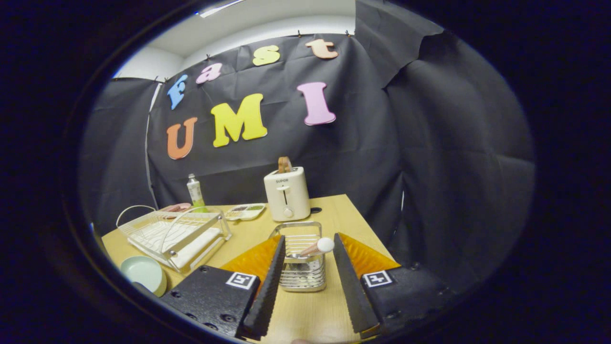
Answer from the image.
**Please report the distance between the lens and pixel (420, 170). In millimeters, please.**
It's roughly 587 mm from the lens.

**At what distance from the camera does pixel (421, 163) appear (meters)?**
Estimated at 0.57 m.

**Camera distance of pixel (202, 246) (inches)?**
It's 11 in away.

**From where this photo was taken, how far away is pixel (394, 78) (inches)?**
Its depth is about 21 in.

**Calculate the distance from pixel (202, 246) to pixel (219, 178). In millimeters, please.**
Approximately 571 mm.

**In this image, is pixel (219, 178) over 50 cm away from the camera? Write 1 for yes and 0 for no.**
1

